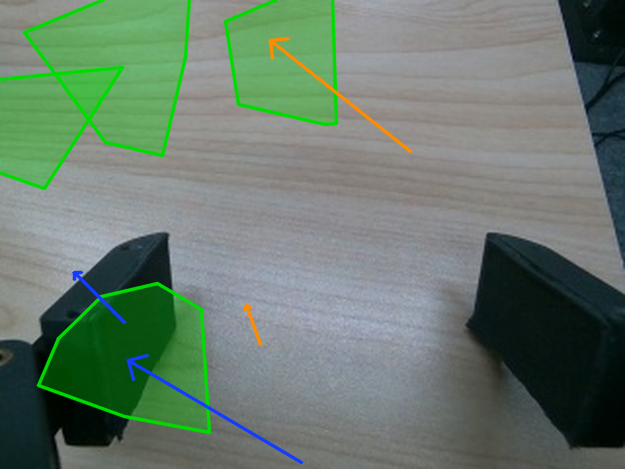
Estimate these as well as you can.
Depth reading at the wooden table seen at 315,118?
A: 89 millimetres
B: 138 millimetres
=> B
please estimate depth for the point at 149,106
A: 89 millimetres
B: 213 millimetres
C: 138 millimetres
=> C
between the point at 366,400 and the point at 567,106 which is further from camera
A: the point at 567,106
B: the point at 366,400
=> A
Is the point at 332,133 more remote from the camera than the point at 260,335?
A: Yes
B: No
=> A
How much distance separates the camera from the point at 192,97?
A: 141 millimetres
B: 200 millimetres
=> A
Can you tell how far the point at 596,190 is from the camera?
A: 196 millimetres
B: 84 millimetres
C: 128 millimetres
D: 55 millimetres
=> C
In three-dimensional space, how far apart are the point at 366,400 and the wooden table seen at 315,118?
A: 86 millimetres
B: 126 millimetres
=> A
